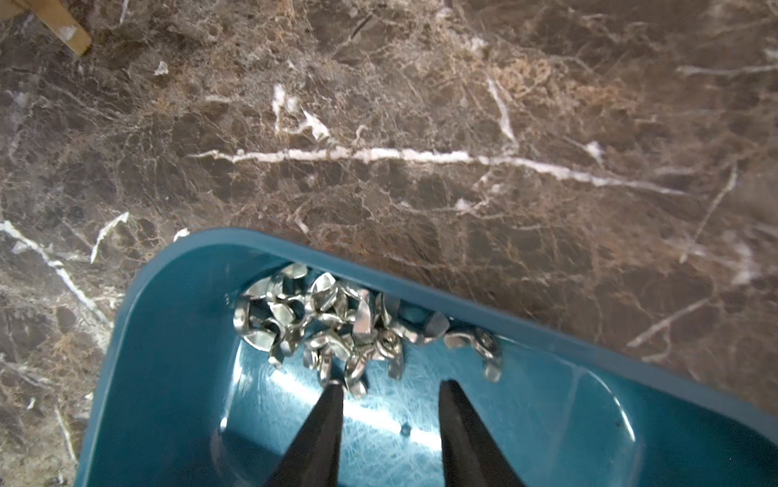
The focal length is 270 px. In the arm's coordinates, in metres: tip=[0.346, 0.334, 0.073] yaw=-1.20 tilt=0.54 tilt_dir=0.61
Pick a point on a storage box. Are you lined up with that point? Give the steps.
Storage box: pixel (168, 337)
Where the gripper would land: (401, 351)
Gap right in the image ≈ -0.097 m
Gap up in the image ≈ 0.014 m
Image right, in the arm's axes = (cos(yaw), sin(yaw)) = (cos(-1.20), sin(-1.20)) = (0.362, -0.932)
Image up, in the arm's axes = (-sin(yaw), cos(yaw)) = (0.932, 0.362)
Move = gap right × image right + gap up × image up = -0.097 × (0.362, -0.932) + 0.014 × (0.932, 0.362) = (-0.022, 0.095) m
Target = tip + move = (0.346, 0.334) + (-0.022, 0.095) = (0.324, 0.429) m
Length of the move = √((-0.022)² + 0.095²) = 0.098 m
Lined up (within 0.02 m)? 0.098 ≥ 0.02, so no
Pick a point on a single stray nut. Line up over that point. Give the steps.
Single stray nut: pixel (479, 343)
Where the gripper would land: (401, 351)
Gap right in the image ≈ 0.041 m
Gap up in the image ≈ 0.006 m
Image right, in the arm's axes = (cos(yaw), sin(yaw)) = (cos(-1.20), sin(-1.20)) = (0.362, -0.932)
Image up, in the arm's axes = (-sin(yaw), cos(yaw)) = (0.932, 0.362)
Move = gap right × image right + gap up × image up = 0.041 × (0.362, -0.932) + 0.006 × (0.932, 0.362) = (0.020, -0.036) m
Target = tip + move = (0.346, 0.334) + (0.020, -0.036) = (0.366, 0.298) m
Length of the move = √(0.020² + (-0.036)²) = 0.041 m
Lined up before moving (within 0.02 m)? 0.041 ≥ 0.02, so no
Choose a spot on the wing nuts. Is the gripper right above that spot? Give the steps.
Wing nuts: pixel (320, 319)
Where the gripper would land: (401, 351)
Gap right in the image ≈ -0.045 m
Gap up in the image ≈ 0.015 m
Image right, in the arm's axes = (cos(yaw), sin(yaw)) = (cos(-1.20), sin(-1.20)) = (0.362, -0.932)
Image up, in the arm's axes = (-sin(yaw), cos(yaw)) = (0.932, 0.362)
Move = gap right × image right + gap up × image up = -0.045 × (0.362, -0.932) + 0.015 × (0.932, 0.362) = (-0.002, 0.047) m
Target = tip + move = (0.346, 0.334) + (-0.002, 0.047) = (0.344, 0.381) m
Length of the move = √((-0.002)² + 0.047²) = 0.047 m
Lined up (within 0.02 m)? 0.047 ≥ 0.02, so no
